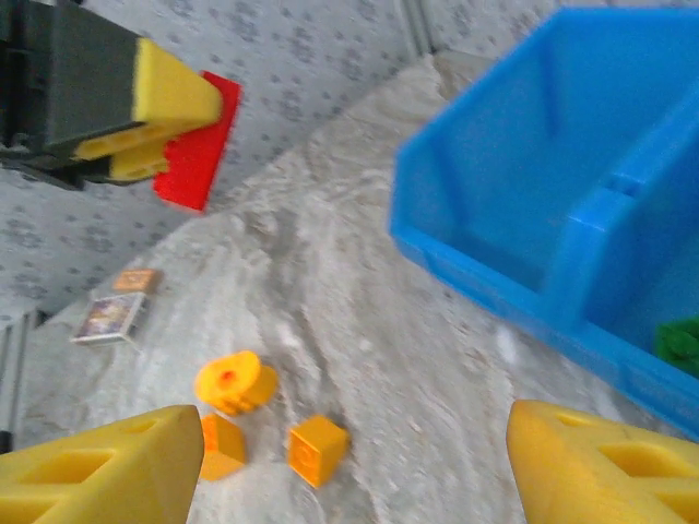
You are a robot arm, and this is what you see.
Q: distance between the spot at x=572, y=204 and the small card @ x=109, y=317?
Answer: 0.513 metres
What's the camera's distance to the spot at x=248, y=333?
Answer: 0.425 metres
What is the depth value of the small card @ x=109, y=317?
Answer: 0.506 metres
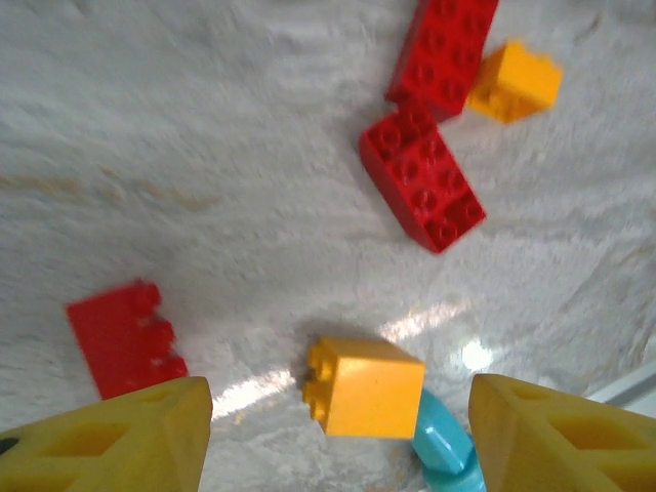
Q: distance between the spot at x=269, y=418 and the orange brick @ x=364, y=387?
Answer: 0.051 metres
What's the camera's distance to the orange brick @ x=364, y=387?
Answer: 0.158 metres
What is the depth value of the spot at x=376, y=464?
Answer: 0.194 metres
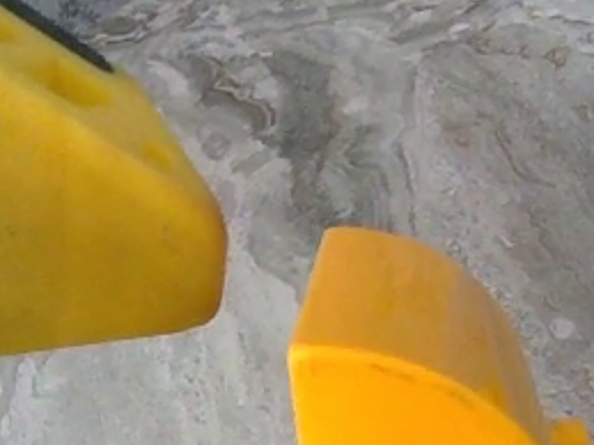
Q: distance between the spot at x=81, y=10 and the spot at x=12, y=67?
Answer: 0.554 metres
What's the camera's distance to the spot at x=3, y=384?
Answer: 0.435 metres
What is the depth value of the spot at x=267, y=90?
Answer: 0.512 metres
